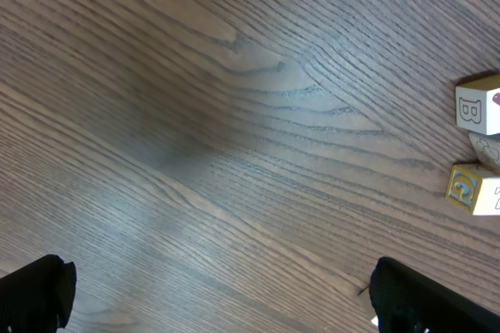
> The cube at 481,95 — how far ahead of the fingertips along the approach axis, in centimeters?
12.3
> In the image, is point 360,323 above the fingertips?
no
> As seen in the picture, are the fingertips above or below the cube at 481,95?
below
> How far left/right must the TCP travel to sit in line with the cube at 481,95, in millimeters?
right: 175
